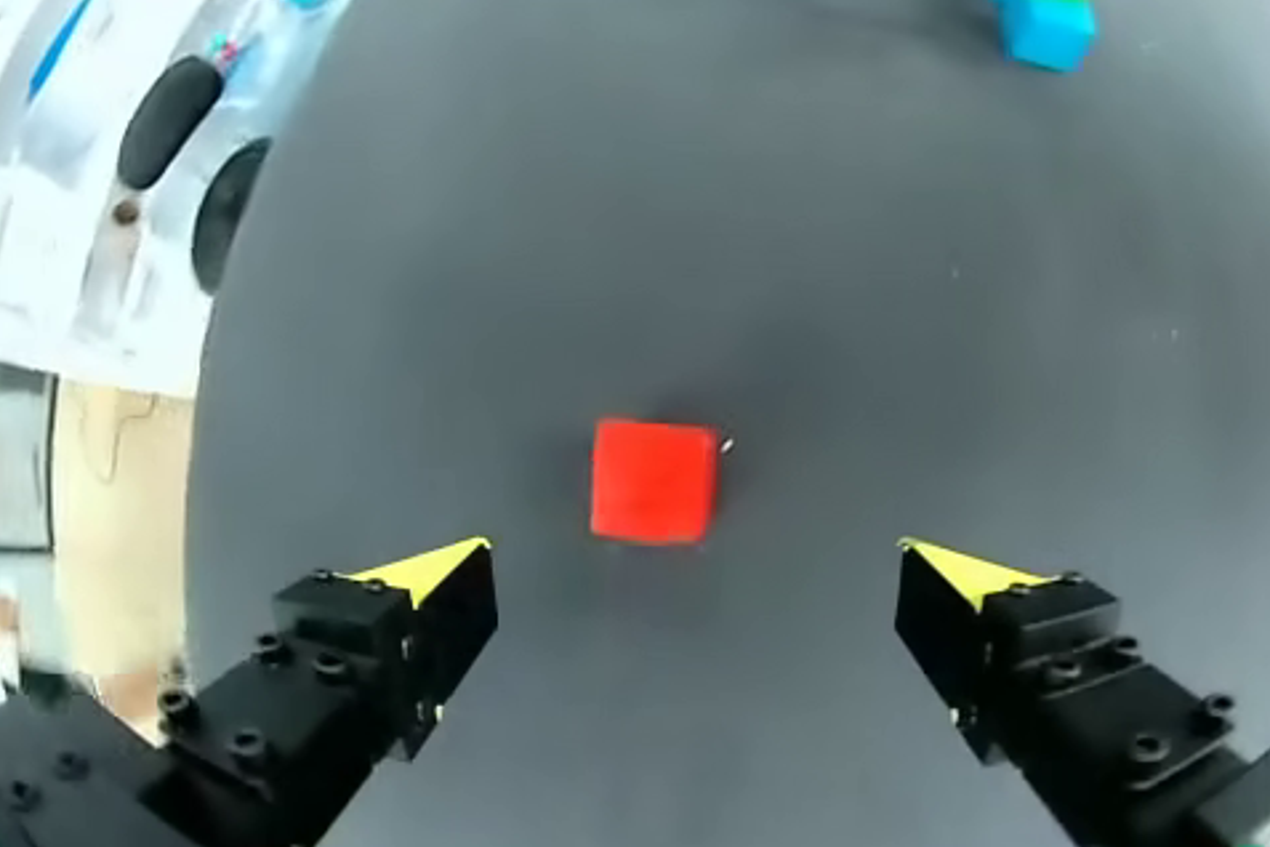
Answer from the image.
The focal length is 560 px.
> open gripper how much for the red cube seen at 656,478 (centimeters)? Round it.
It's about 3 cm across.
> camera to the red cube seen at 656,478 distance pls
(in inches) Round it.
6 in or so.
